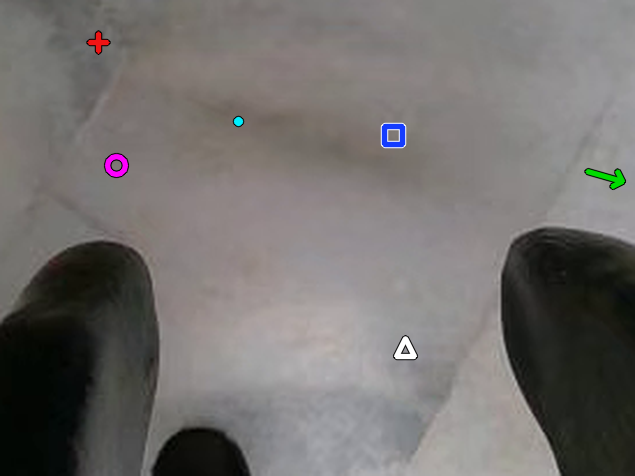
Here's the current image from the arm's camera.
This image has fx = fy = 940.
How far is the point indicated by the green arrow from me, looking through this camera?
71.1 cm
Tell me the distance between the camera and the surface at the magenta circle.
67.1 cm
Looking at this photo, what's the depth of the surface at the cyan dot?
68.5 cm
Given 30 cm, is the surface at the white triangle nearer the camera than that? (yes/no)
No
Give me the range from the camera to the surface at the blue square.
69.6 cm
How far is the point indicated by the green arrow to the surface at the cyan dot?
28.8 cm
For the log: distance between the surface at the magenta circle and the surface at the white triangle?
24.6 cm
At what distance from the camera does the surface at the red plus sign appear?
68.5 cm
